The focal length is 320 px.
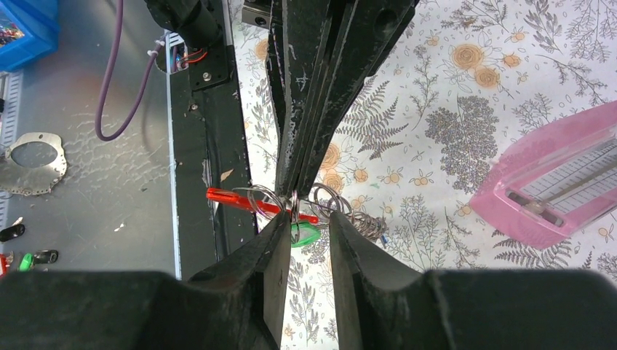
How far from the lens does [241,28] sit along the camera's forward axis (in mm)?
538

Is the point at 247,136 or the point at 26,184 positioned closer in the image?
the point at 247,136

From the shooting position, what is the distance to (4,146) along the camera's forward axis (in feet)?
1.968

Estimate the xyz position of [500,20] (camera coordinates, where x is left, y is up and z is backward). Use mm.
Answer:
(-264, 219, -433)

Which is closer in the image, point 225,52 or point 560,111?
point 560,111

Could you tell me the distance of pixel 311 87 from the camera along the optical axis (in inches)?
4.76

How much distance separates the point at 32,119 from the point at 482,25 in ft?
2.639

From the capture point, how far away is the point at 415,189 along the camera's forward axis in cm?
40.3

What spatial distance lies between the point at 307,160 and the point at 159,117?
479 mm

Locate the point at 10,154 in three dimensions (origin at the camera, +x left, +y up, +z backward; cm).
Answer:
(56.8, 4.5, -58.8)

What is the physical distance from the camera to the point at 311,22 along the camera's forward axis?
11.1cm

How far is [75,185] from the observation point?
53.5cm

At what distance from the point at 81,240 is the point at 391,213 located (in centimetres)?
48.9

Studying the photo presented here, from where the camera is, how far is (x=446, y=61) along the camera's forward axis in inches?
17.21

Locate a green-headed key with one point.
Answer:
[305,235]

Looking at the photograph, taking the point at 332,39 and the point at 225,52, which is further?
the point at 225,52

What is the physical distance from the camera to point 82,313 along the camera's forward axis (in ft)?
0.103

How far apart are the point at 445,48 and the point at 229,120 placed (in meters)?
0.336
